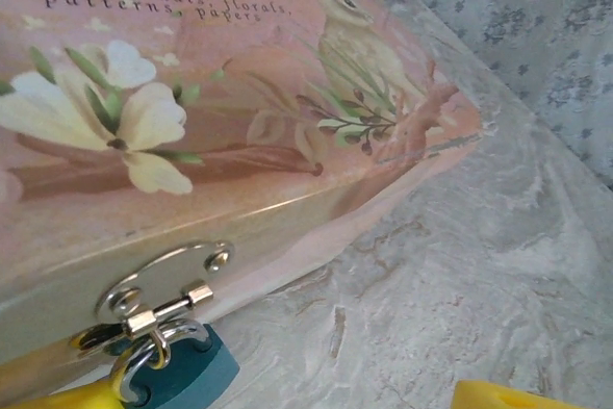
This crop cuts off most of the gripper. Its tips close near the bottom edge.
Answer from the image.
lateral/vertical alignment correction for the small blue padlock
Roughly is fine. Answer in a sentence.
Aiming the tool tip at the small blue padlock without moving forward requires 23 mm to the left and 10 mm up.
Project the fingertip-to-box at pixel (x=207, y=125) vector onto the approach axis: how long is it? Roughly is fine. Answer in a sentence.
Looking down the gripper's axis, the fingertips are behind the box by 5 mm.
Gripper vs the box in the camera picture: move up or move down to point straight at it? Answer in a sentence.
In the wrist camera frame, the gripper points at the box by going up.
need to line the fingers up with the box, which way, left or right? Answer in a sentence.
To grasp the box, the jaws have to slide left.
